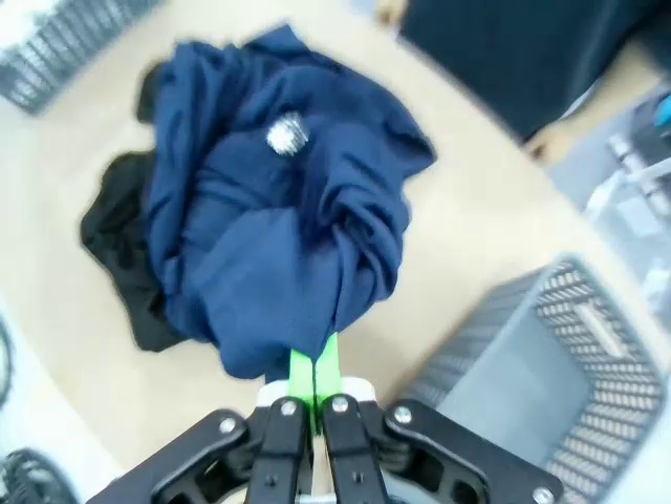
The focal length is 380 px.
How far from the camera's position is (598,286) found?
273 millimetres

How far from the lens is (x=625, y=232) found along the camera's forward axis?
1378 millimetres

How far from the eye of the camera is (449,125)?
16.42 inches

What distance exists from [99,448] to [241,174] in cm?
50.1

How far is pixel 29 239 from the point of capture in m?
0.372

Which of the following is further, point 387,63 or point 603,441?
point 387,63

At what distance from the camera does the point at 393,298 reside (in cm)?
38.6

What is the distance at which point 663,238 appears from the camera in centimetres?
128.0

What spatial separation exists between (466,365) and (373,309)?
0.129 meters

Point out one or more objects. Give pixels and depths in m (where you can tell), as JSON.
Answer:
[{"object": "table", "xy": [477, 226], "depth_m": 0.401}, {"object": "grey basket", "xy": [586, 324], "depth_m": 0.322}, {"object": "blue bottoms", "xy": [278, 226]}]

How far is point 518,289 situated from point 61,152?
1.796ft

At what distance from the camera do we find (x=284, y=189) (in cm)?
29.7

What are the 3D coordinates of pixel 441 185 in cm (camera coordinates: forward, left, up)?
(40.6, -11.8, 8.6)

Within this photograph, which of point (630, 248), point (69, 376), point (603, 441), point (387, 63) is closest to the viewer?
point (603, 441)

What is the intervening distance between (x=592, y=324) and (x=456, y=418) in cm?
17.2

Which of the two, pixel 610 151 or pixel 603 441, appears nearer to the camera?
pixel 603 441

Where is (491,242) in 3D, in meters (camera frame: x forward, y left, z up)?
(0.400, -0.173, 0.024)

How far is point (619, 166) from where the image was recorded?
1423 millimetres
